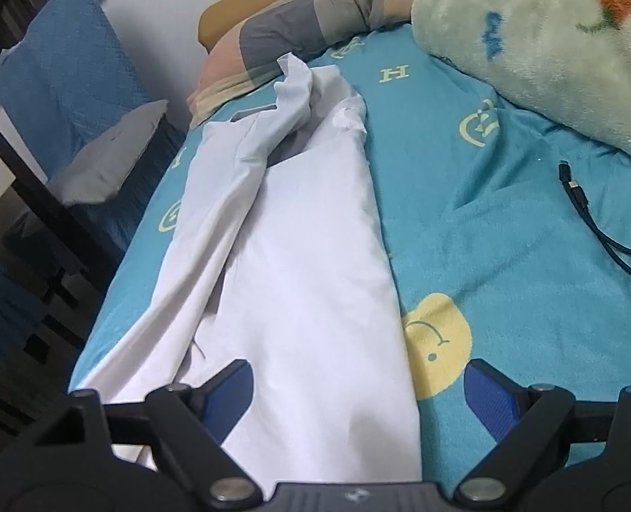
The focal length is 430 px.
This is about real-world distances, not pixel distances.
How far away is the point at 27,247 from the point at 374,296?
1.301m

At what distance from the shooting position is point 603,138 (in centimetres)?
28.0

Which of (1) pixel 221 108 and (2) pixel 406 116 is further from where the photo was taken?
(1) pixel 221 108

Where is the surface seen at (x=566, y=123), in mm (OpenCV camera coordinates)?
(219, -121, 319)

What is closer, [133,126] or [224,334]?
[224,334]

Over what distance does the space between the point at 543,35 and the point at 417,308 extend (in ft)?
0.855

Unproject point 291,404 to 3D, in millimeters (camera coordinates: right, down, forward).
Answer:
(-14, 84, 233)

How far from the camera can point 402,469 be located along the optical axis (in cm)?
17.7

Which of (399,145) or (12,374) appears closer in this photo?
(399,145)

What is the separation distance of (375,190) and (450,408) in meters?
0.212

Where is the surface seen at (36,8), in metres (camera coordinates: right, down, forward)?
(-1.105, -0.952, 1.181)

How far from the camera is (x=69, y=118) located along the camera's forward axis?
1.213m

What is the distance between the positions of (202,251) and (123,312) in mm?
175

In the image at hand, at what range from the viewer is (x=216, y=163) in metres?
0.502

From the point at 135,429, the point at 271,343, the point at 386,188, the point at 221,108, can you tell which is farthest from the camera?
the point at 221,108

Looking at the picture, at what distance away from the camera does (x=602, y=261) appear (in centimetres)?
22.3

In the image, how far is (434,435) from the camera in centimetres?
19.3

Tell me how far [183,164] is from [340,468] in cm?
60.0

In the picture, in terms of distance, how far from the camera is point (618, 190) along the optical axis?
0.838 feet

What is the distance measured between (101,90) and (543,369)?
1290mm

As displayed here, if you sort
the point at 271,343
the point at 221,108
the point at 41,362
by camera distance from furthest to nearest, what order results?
the point at 41,362 > the point at 221,108 > the point at 271,343

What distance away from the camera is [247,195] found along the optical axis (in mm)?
372

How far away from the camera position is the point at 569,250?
9.34 inches
